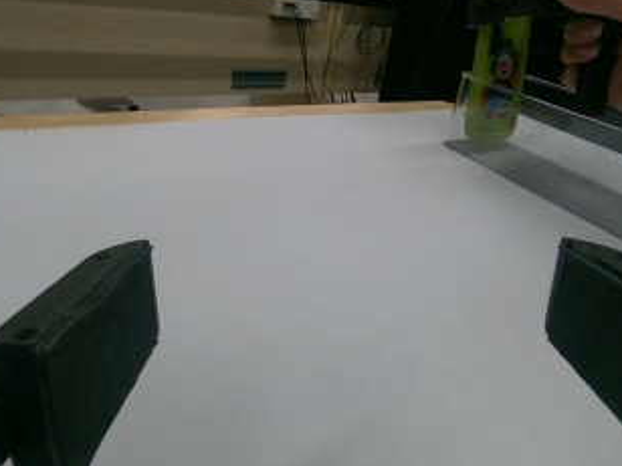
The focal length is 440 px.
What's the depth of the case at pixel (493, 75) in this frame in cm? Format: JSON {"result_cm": 42.8}
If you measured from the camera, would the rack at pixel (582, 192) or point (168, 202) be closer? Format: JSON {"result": "point (168, 202)"}
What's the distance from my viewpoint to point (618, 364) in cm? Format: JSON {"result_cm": 7.8}
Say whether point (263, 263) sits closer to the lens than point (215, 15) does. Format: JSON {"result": true}
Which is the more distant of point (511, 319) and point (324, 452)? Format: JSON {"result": "point (511, 319)"}
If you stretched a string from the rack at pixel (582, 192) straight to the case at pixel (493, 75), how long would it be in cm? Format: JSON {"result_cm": 14.7}
